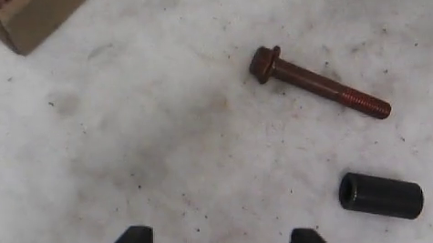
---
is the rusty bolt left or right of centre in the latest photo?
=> right
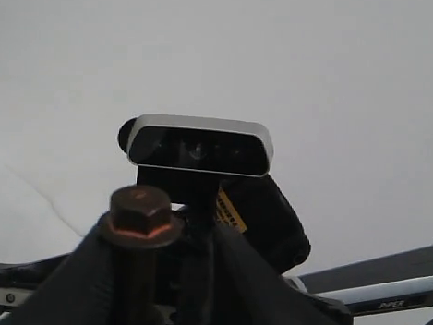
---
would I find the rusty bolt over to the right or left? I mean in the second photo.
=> left
